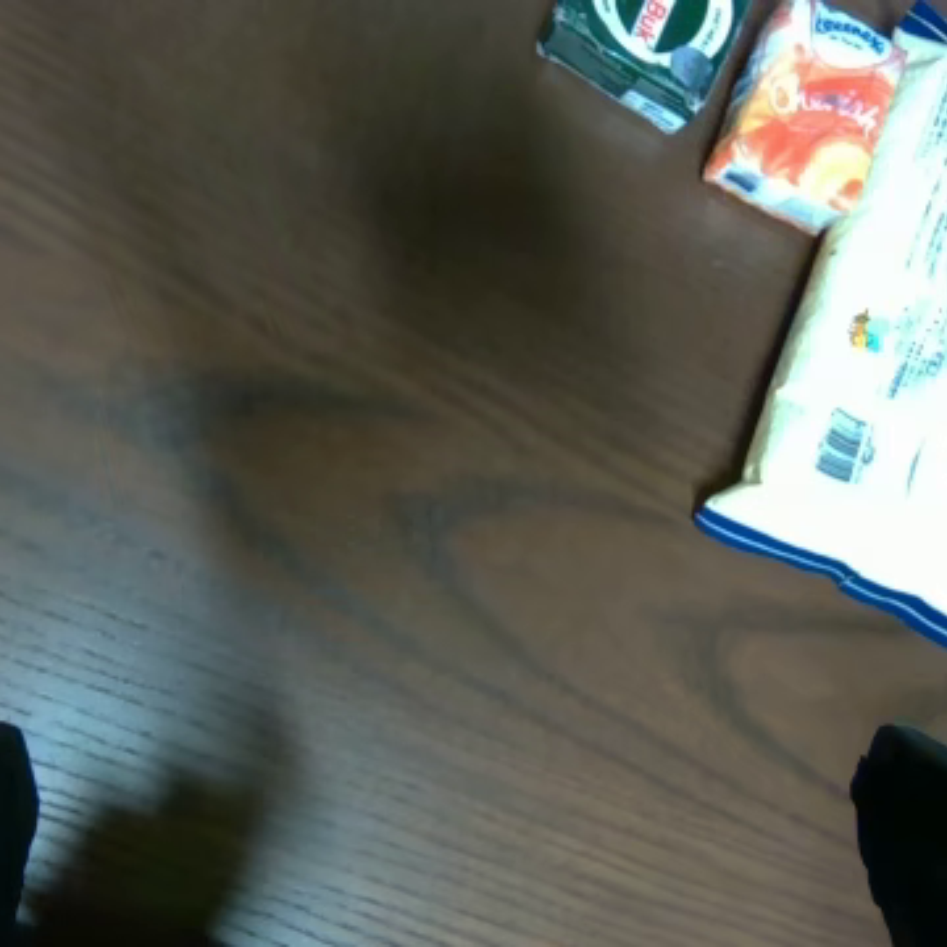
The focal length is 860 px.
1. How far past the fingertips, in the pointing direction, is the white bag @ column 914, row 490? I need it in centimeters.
Around 19.1 centimeters
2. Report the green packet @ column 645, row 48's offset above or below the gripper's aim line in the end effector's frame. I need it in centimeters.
Up: 7.6 centimeters
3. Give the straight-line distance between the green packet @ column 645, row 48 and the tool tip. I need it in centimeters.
Around 27.5 centimeters
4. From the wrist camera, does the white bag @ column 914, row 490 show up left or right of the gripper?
Right
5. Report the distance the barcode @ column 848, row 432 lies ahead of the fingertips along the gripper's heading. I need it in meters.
Around 0.202 meters
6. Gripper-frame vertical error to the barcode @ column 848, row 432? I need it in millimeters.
Down: 45 millimeters
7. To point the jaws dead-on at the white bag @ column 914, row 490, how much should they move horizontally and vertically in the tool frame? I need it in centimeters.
Right: 16.5 centimeters, then down: 6.2 centimeters
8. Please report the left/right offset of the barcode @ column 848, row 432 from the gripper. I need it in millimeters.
Right: 144 millimeters
